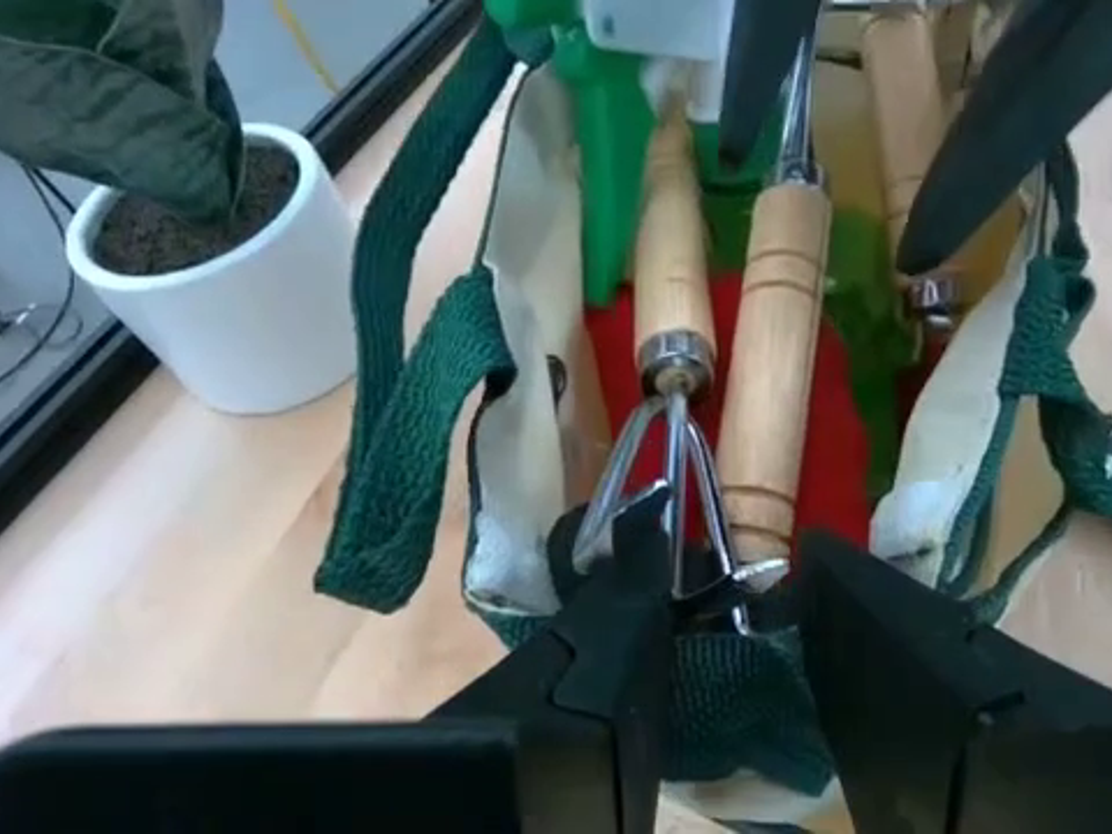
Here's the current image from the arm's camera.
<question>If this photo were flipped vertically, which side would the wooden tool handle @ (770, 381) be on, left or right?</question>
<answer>Right.</answer>
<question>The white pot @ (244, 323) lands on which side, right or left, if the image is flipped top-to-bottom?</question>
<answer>Left.</answer>
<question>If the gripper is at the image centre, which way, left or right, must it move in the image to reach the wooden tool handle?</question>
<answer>Right.</answer>
